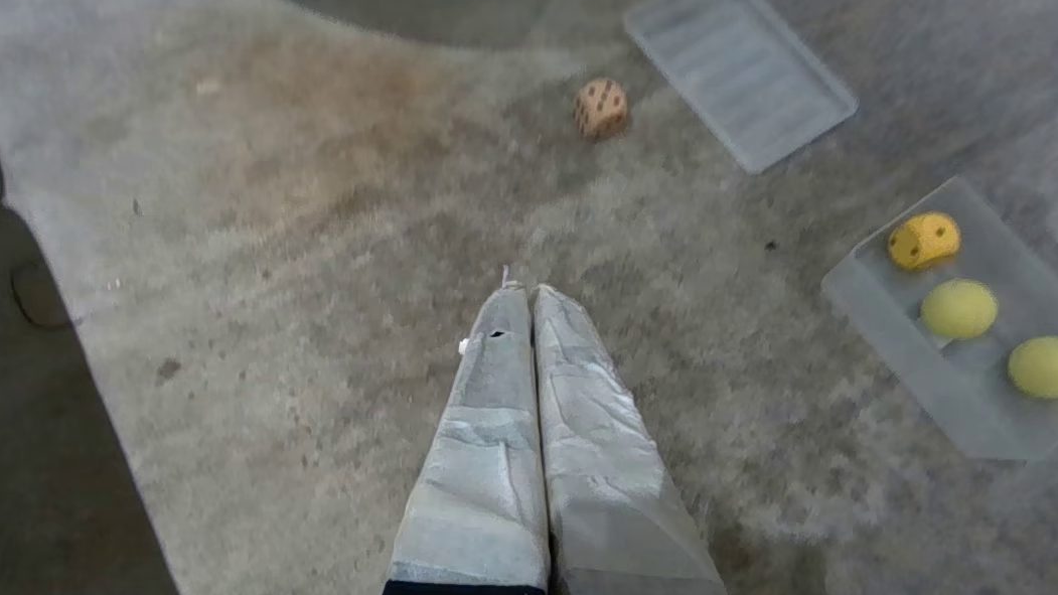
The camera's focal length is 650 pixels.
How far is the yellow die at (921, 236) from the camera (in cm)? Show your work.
Physical size ≈ 5.6 cm
Edge pixels: (912, 216), (933, 262)
Size in the image = √((933 − 912)² + (262 − 216)²) = 51 px
Depth = focal length × physical size ÷ size in the image = 650 × 5.6 ÷ 51 = 71.4 cm
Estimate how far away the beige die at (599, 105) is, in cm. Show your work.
Physical size ≈ 6.4 cm
Edge pixels: (592, 81), (609, 135)
Size in the image = √((609 − 592)² + (135 − 81)²) = 57 px
Depth = focal length × physical size ÷ size in the image = 650 × 6.4 ÷ 57 = 73.0 cm
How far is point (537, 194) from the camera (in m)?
0.761
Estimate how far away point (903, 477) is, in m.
0.696
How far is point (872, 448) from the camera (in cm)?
70.2
